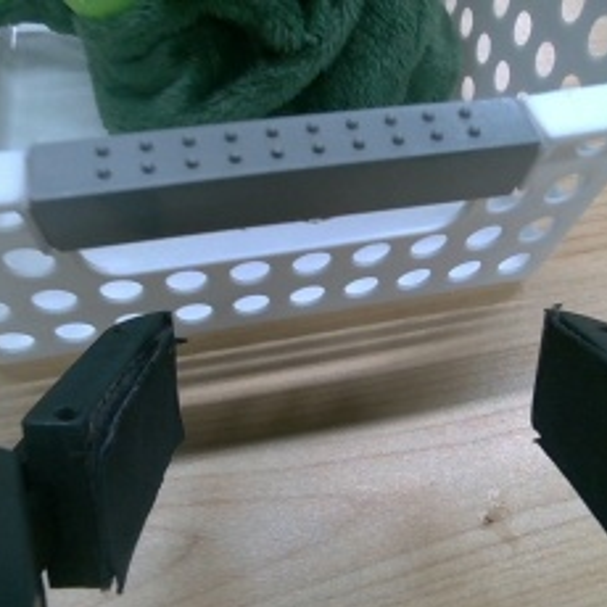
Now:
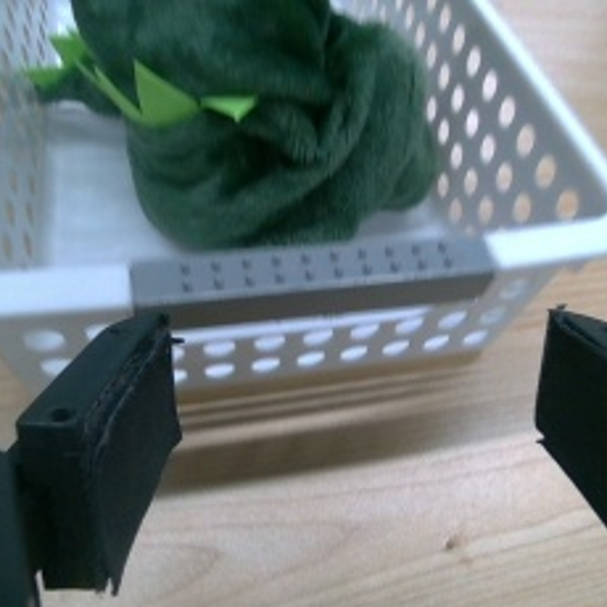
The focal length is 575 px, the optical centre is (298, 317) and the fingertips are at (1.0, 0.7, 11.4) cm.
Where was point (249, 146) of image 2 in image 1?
[220, 35]
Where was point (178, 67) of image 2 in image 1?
out of view
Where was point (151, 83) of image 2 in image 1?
out of view
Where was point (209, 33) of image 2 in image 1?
out of view
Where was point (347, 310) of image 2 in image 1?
[338, 213]
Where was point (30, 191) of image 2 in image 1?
out of view
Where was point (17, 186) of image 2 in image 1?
out of view
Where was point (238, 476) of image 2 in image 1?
[223, 441]
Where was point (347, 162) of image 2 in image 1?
[344, 50]
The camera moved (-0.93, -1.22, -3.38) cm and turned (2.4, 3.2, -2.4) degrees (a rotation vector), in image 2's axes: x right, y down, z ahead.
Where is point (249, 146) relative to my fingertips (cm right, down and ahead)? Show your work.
Match in image 1: (220, 35)
Lens distortion: small
Without the rotation = (220, 35) rotated by (-2.4, -3.2, 2.4) degrees = (200, 58)
Disparity in y = 58 - 146 = -88 px
Pixels from centre = 58 - 317 = -259 px
Depth = (focal length * move down - pixels from centre * move ahead) / disparity = (575 * (-1.22) - (-259) * (-3.38)) / (-88) = (-701.5 - 875.42) / (-88) = -1576.92 / (-88) = 17.9 cm
Right of the camera = (x - centre x) * depth / focal length = (249 - 298) * 17.9 / 575 = -1.5 cm
Down from the camera = (y - centre y) * depth / focal length = (146 - 317) * 17.9 / 575 = -5.3 cm
From the fingertips = (right, down, depth) - fingertips = (-1.5, -5.3, 17.9) - (1.0, 0.7, 11.4) = (-2.5, -6.0, 6.5) cm
Between the fingers? no
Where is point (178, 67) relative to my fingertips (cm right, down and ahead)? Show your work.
Match in image 1: out of view, so can't triangulate
Estimated depth ~ 16.1 cm
Right of the camera = (x - centre x) * depth / focal length = (178 - 298) * 16.1 / 575 = -3.4 cm
Down from the camera = (y - centre y) * depth / focal length = (67 - 317) * 16.1 / 575 = -7.0 cm
From the fingertips = (right, down, depth) - fingertips = (-3.4, -7.0, 16.1) - (1.0, 0.7, 11.4) = (-4.4, -7.7, 4.7) cm
Between the fingers? no
